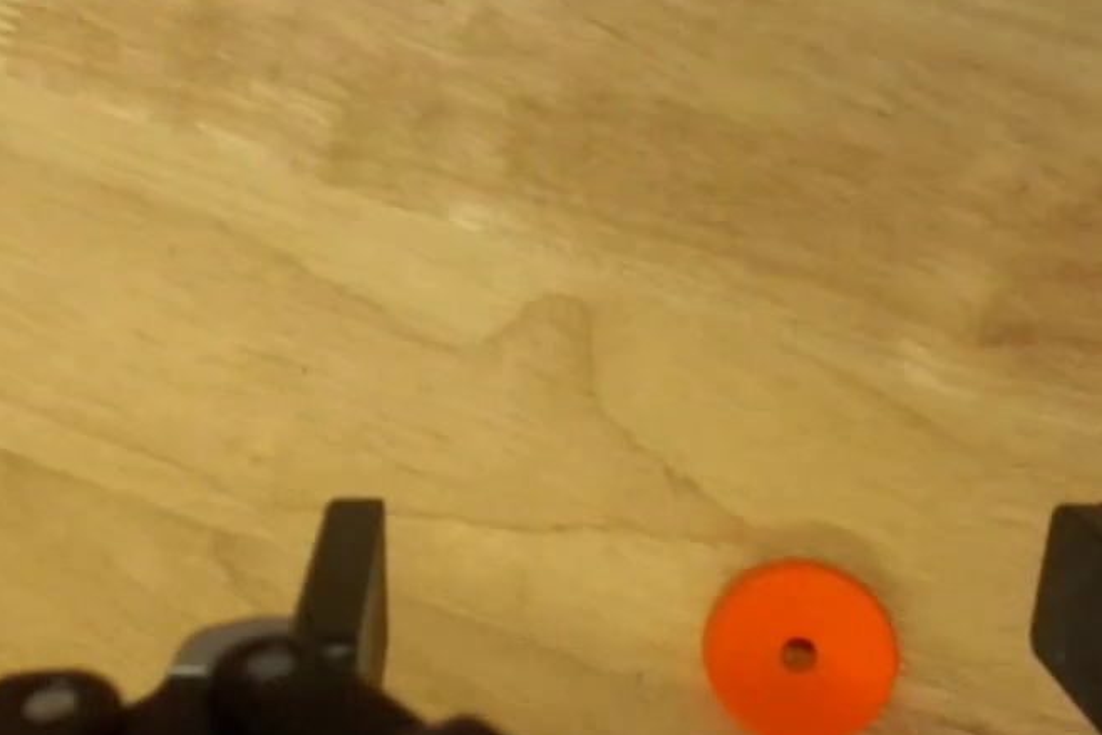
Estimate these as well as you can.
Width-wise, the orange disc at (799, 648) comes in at 37mm.
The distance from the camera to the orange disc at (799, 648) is 246mm.
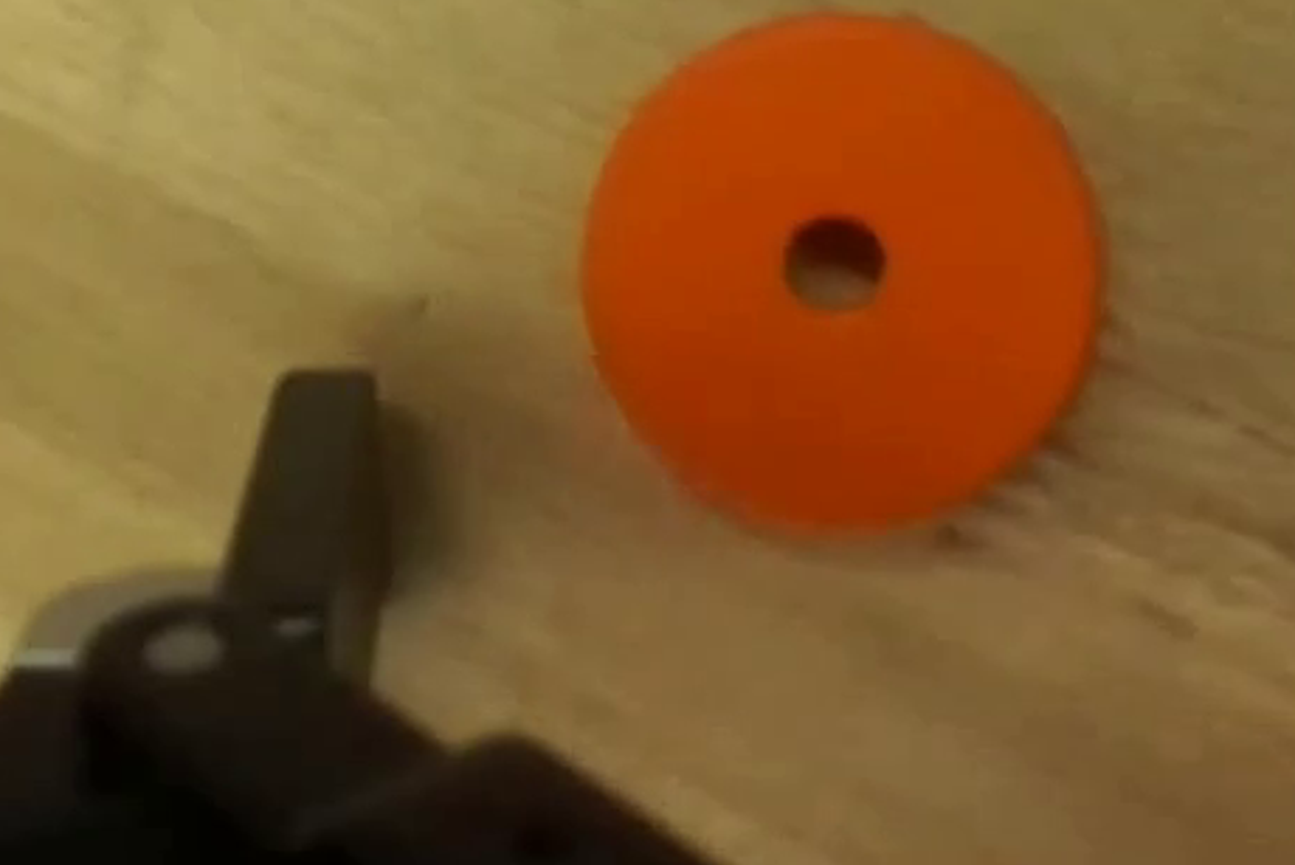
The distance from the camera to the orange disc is 150mm.
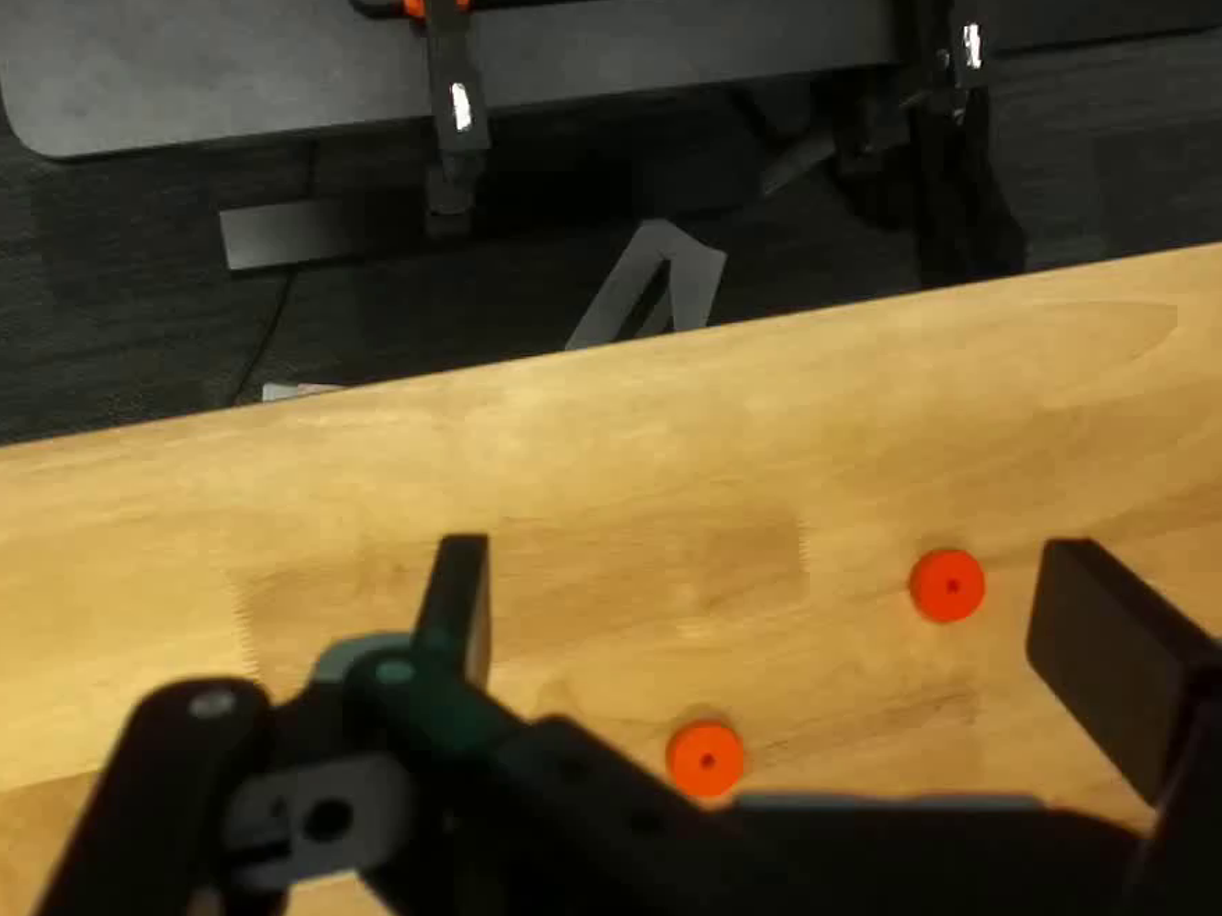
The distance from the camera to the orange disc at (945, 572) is 507mm.
